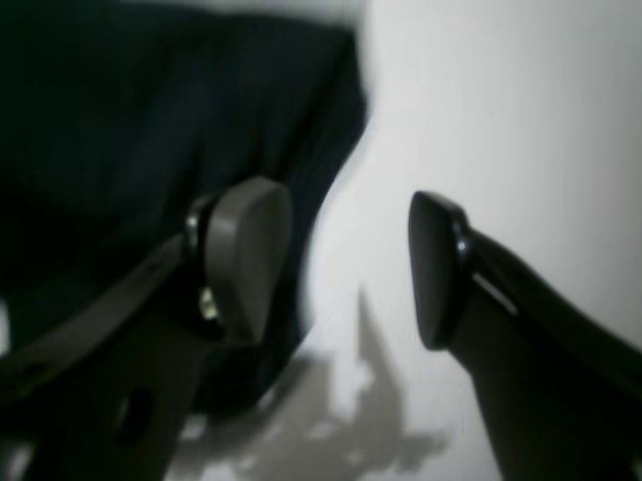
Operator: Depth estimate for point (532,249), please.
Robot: about 10.7 inches
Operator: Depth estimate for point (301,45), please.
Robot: about 9.3 inches
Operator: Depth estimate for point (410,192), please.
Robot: about 9.9 inches
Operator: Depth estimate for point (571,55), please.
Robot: about 11.9 inches
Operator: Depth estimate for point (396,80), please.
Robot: about 10.1 inches
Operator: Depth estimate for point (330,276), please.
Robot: about 9.1 inches
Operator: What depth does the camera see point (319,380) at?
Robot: about 8.7 inches
